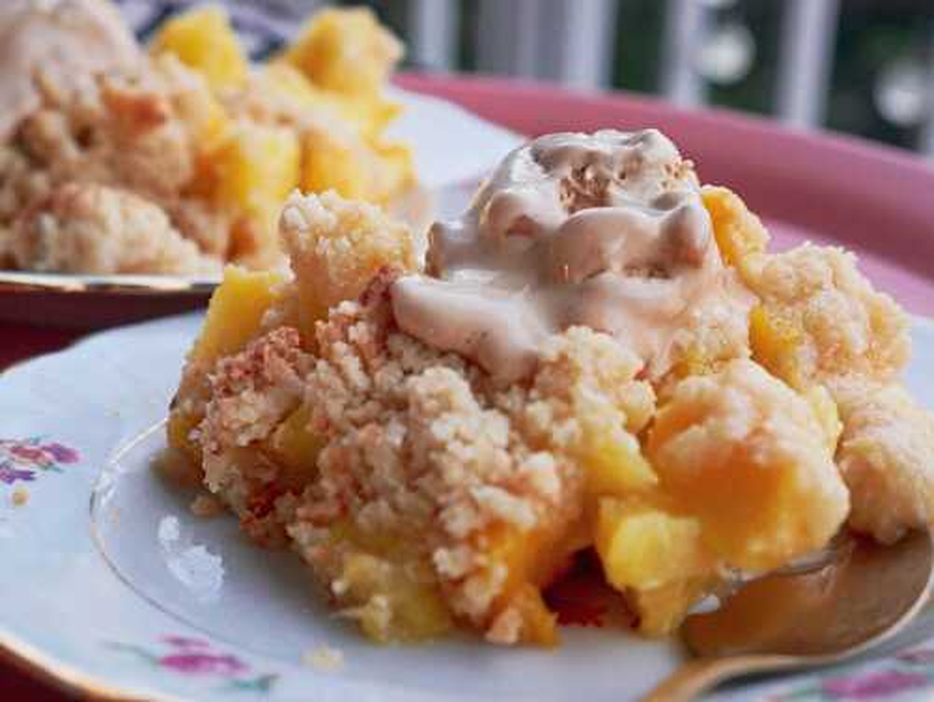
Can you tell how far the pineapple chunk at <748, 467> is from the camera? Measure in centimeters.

33 centimeters

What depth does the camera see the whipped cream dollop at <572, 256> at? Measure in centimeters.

36 centimeters

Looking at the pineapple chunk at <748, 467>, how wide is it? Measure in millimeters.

29 millimeters

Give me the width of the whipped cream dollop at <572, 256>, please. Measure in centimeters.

5 centimeters

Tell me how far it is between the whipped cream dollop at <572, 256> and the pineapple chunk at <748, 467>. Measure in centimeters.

5 centimeters

